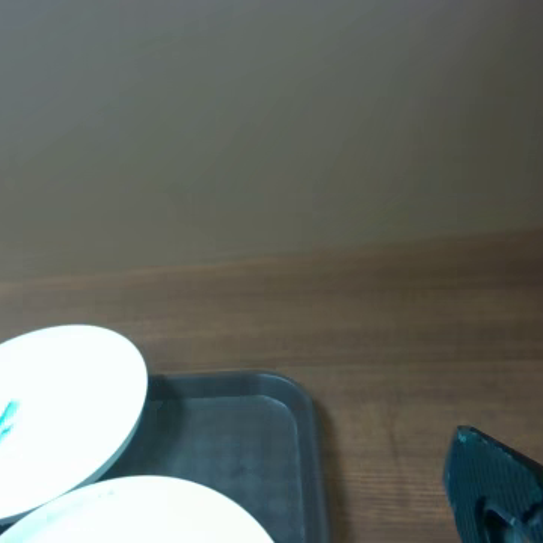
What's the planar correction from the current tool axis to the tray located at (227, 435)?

right by 1.0cm, down by 18.4cm

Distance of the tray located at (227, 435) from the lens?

35.3cm

